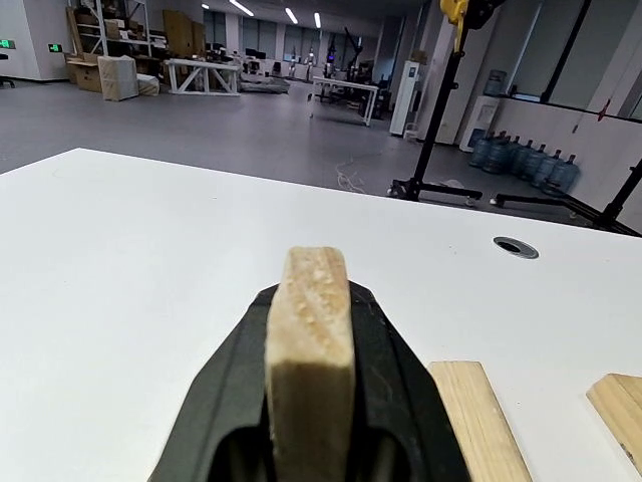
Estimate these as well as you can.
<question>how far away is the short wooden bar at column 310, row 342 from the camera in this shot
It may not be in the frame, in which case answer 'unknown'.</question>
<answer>Roughly 2.2in</answer>
